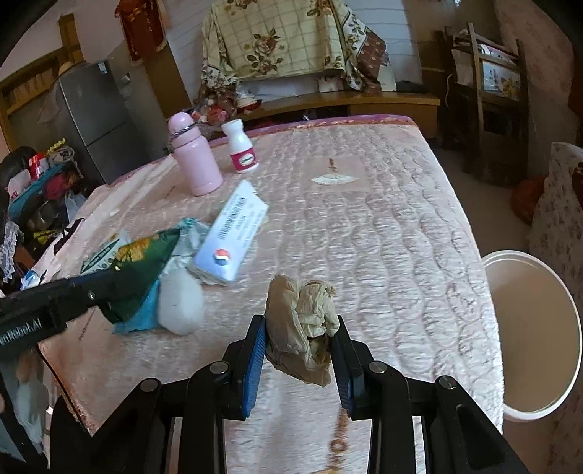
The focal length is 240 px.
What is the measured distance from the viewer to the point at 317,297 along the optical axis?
0.098 m

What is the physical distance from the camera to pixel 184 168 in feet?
1.314

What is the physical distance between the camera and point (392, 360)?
14.4cm

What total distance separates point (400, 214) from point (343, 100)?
3.941ft

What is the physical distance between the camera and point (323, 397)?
5.40 inches

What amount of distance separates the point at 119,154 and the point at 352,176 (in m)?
1.989

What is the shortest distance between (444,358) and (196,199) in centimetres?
45.2

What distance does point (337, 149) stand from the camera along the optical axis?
0.455 meters

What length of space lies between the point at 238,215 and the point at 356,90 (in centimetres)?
146.5

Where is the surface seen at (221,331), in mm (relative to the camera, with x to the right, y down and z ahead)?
(-65, 86, 200)

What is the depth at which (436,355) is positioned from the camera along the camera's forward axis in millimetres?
135

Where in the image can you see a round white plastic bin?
[535, 412]

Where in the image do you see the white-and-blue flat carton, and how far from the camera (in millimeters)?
[229,240], 244 millimeters

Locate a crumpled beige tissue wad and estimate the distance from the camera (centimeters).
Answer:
(304, 321), 9.4 centimeters

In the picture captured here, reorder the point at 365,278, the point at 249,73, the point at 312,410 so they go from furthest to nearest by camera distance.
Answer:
the point at 249,73 > the point at 365,278 > the point at 312,410

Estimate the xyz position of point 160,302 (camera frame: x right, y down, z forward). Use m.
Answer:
(-0.123, 0.058, 0.190)

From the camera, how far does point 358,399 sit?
6.1 centimetres

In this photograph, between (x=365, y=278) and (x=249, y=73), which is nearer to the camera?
(x=365, y=278)

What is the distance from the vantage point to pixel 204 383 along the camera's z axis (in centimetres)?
6.2

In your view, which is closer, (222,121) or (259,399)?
(259,399)
